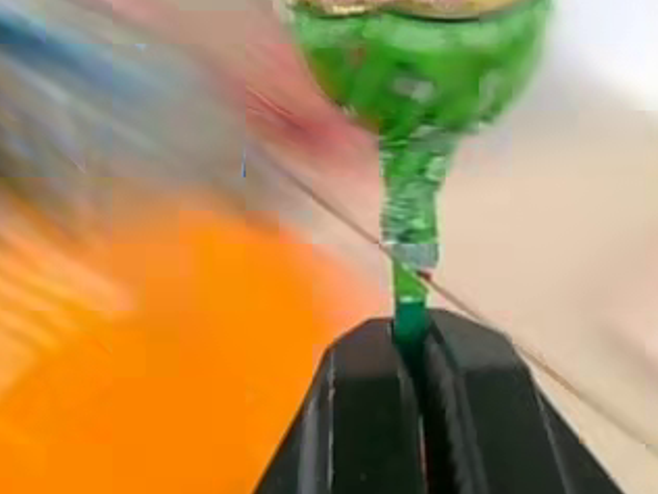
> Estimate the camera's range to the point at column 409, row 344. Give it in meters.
Approximately 0.09m
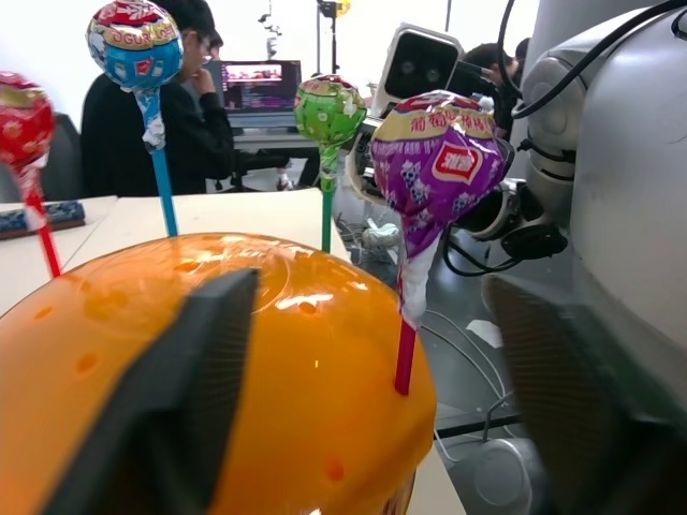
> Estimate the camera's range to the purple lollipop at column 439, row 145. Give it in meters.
Approximately 0.10m
